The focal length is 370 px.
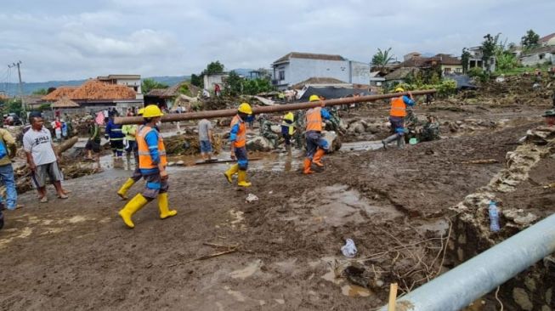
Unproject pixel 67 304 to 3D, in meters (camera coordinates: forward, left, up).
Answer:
(3.35, 1.88, -1.33)

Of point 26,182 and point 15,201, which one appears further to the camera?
point 26,182

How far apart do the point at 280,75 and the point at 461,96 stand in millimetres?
23709

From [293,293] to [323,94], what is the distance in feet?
80.3

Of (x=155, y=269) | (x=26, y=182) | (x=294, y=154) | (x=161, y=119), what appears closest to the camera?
(x=155, y=269)

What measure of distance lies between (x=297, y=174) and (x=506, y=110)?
21.1 metres

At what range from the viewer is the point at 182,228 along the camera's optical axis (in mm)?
5129

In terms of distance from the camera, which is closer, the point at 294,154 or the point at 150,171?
the point at 150,171

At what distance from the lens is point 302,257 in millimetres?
3988

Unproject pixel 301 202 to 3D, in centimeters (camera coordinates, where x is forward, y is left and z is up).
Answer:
(579, -37, -73)

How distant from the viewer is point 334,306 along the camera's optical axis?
3111mm

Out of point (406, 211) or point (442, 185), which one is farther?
point (442, 185)

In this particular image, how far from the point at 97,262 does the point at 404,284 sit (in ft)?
10.7

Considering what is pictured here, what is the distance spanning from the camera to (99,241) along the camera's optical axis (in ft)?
15.9

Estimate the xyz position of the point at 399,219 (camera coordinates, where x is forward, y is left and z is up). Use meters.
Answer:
(4.70, -1.53, -0.81)

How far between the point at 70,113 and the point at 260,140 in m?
32.6

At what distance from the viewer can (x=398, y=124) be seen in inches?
402

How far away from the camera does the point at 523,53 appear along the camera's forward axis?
2424 inches

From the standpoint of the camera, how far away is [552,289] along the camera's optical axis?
92.0 inches

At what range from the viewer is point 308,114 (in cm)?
811

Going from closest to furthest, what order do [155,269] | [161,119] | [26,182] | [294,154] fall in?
[155,269] → [161,119] → [26,182] → [294,154]

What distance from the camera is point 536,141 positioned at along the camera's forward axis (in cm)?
641

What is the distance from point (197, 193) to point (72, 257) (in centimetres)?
293
